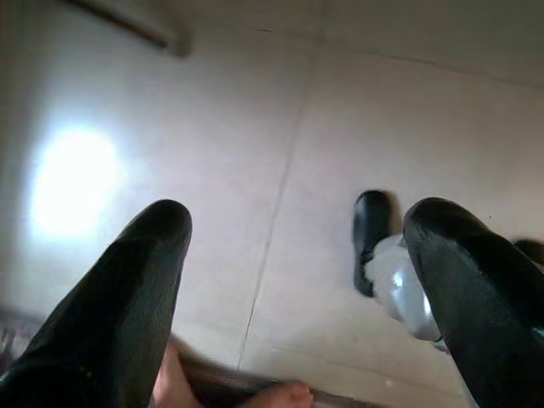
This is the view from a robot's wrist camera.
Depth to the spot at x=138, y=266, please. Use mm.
67mm

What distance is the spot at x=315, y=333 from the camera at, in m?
0.660m

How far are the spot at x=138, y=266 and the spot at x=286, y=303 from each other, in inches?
24.6in

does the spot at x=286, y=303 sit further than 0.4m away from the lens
yes

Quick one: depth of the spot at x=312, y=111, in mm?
640mm

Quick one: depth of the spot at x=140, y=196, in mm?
688mm

